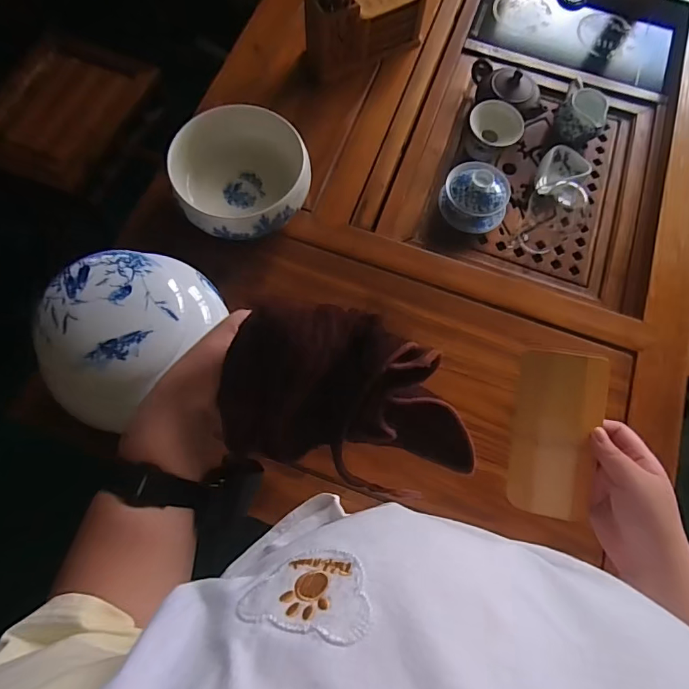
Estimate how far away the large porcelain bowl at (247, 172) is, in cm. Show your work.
Edge pixels: (166, 170), (311, 170)
True size ≈ 20.4 cm
Apparent size = 311 - 166 = 145 px
Focal length ≈ 460 px
Distance = focal length · true size / apparent size = 460 · 20.4 / 145 = 64.7 cm
